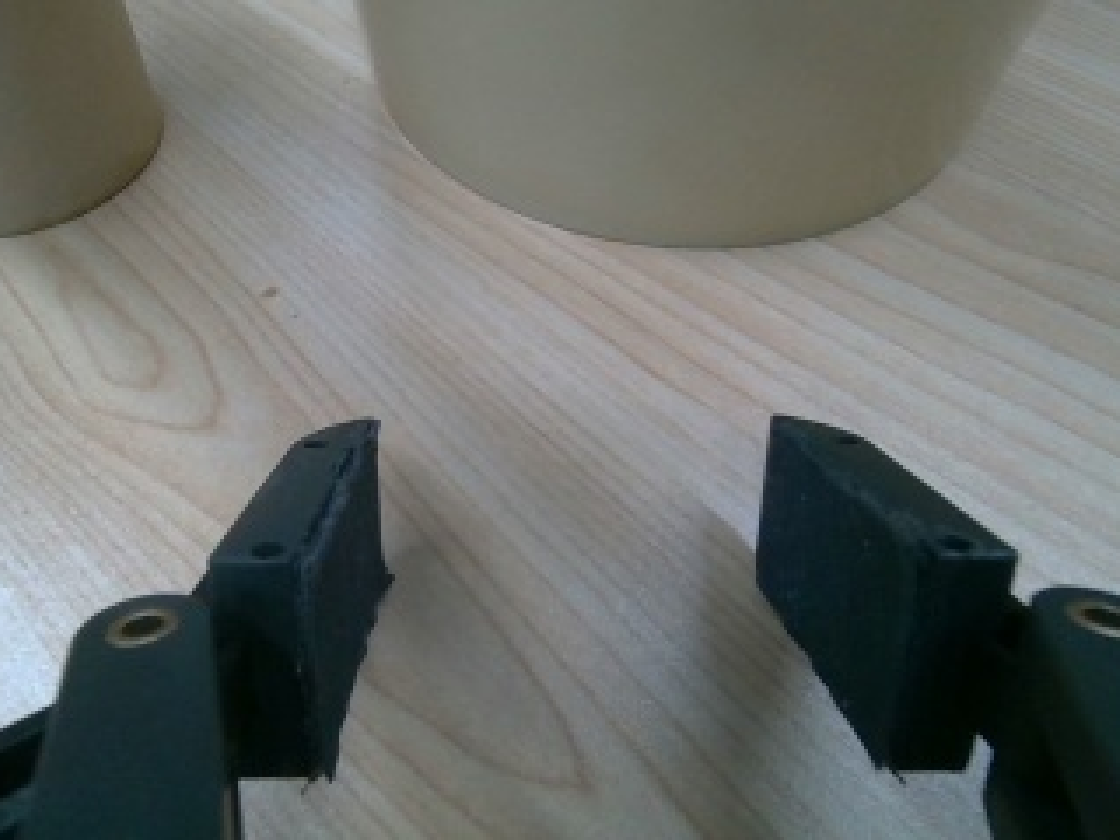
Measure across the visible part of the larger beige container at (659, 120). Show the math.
Physical size ~ 10.8 cm
Opposite edges: (397, 122), (971, 122)
Apparent size = 971 - 397 = 574 px
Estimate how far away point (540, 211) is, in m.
0.14
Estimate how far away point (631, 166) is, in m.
0.13
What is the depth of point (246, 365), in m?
0.13
